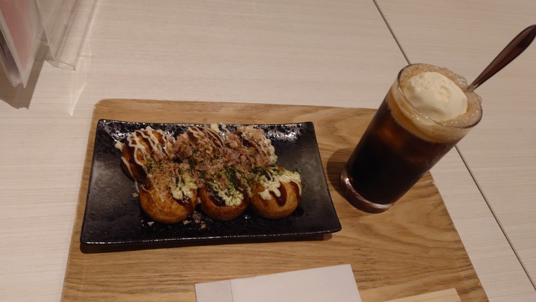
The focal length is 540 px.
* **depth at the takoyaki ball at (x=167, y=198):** 400 mm
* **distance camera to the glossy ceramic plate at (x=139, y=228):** 399 mm
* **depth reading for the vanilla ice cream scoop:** 389 mm
